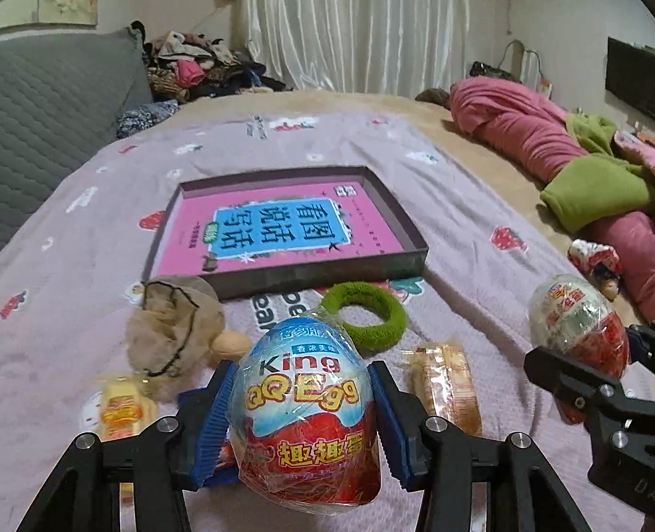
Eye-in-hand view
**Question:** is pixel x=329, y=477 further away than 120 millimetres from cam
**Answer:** no

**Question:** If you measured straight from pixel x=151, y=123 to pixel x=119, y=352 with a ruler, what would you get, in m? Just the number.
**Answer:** 1.148

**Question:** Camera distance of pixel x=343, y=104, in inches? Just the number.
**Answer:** 44.1

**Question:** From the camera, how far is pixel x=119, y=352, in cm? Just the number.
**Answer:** 21.6

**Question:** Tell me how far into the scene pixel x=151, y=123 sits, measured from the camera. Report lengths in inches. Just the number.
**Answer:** 38.1

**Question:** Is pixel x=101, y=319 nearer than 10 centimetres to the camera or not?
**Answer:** no

